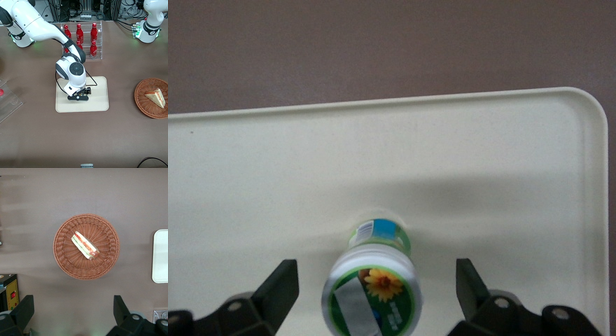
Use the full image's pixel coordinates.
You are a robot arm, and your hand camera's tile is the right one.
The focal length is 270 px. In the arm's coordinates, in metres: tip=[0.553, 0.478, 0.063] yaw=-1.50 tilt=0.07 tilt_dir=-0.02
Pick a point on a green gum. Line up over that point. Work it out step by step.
Green gum: at (373, 290)
Going straight down, the gripper lands at: (378, 260)
Offset right in the picture ≈ -0.002 m
Offset up in the picture ≈ -0.010 m
Picture right, in the arm's axes = (cos(yaw), sin(yaw)) = (cos(-1.50), sin(-1.50)) = (0.071, -0.997)
Picture up, in the arm's axes = (-sin(yaw), cos(yaw)) = (0.997, 0.071)
Move = offset right × picture right + offset up × picture up = -0.002 × (0.071, -0.997) + (-0.010) × (0.997, 0.071) = (-0.010, 0.001) m
Goal = tip + move = (0.553, 0.478) + (-0.010, 0.001) = (0.543, 0.479) m
Distance to move = √((-0.010)² + 0.001²) = 0.010 m
Already lined up (within 0.02 m)? 0.010 < 0.02, so yes
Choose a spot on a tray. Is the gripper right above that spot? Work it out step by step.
Tray: at (561, 210)
Going straight down, the gripper lands at: (378, 260)
Offset right in the picture ≈ 0.150 m
Offset up in the picture ≈ 0.009 m
Picture right, in the arm's axes = (cos(yaw), sin(yaw)) = (cos(-1.50), sin(-1.50)) = (0.071, -0.997)
Picture up, in the arm's axes = (-sin(yaw), cos(yaw)) = (0.997, 0.071)
Move = offset right × picture right + offset up × picture up = 0.150 × (0.071, -0.997) + 0.009 × (0.997, 0.071) = (0.020, -0.149) m
Goal = tip + move = (0.553, 0.478) + (0.020, -0.149) = (0.573, 0.329) m
Distance to move = √(0.020² + (-0.149)²) = 0.150 m
Lined up (within 0.02 m)? 0.150 ≥ 0.02, so no
